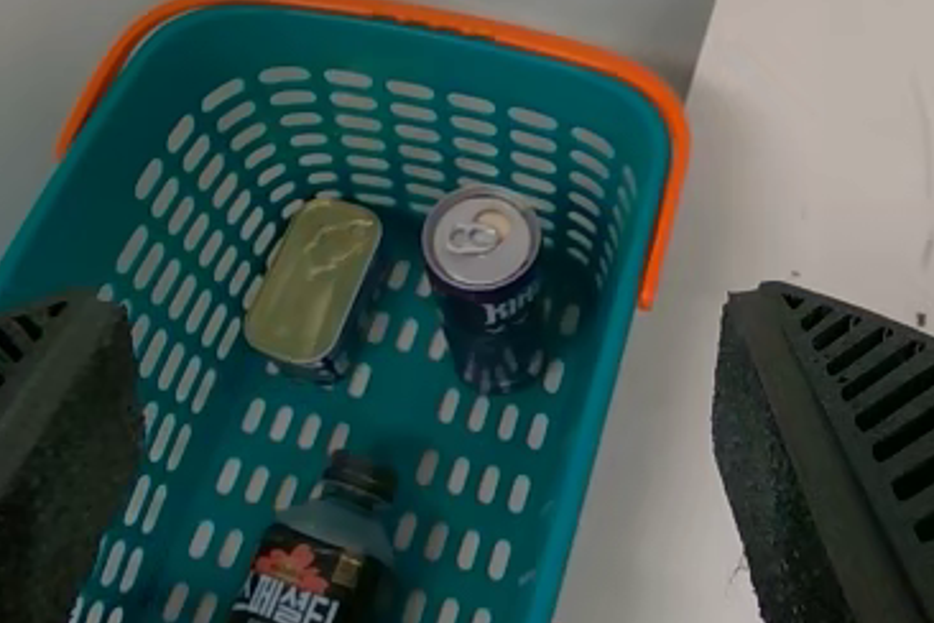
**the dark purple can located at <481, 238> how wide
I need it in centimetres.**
4.8

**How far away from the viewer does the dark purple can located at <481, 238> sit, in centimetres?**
46.1

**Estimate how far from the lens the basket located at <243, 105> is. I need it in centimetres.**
53.5

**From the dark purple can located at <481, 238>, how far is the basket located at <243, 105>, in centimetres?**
16.4

